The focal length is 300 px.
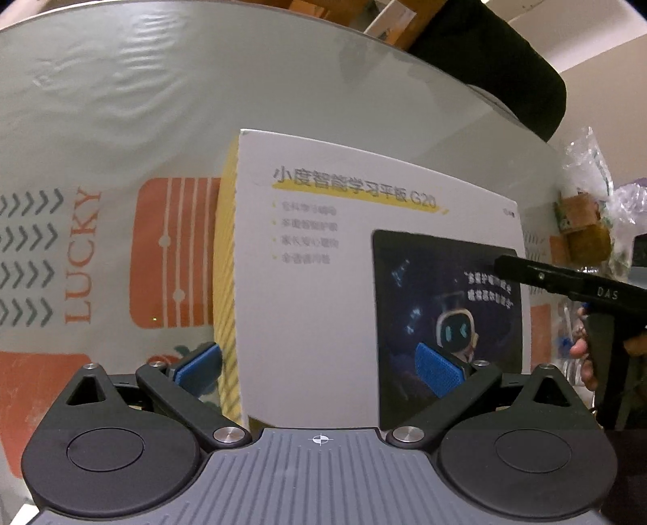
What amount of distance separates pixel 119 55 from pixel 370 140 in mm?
293

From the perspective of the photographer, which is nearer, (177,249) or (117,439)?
(117,439)

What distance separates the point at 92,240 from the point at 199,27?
259 millimetres

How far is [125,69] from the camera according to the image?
19.2cm

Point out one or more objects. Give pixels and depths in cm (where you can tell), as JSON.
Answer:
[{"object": "white tablet box", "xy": [324, 291]}, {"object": "grey-green patterned tablecloth", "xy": [121, 121], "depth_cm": 18.9}]

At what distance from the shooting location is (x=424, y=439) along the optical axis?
5.6cm

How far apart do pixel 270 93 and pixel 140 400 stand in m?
0.28

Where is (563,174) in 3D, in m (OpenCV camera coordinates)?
(0.702, -0.267, 0.635)

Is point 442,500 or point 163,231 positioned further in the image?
point 163,231

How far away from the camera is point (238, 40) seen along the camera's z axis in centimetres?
25.0

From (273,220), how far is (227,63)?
0.745ft

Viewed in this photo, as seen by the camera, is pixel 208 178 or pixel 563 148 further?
pixel 563 148

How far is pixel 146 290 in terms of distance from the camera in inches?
7.32

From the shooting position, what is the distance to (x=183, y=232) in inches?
8.04

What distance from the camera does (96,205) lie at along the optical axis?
0.17 metres

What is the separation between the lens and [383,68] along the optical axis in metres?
0.34

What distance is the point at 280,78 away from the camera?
26.4 cm

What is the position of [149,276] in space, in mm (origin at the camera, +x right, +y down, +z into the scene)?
(-129, 9, 188)
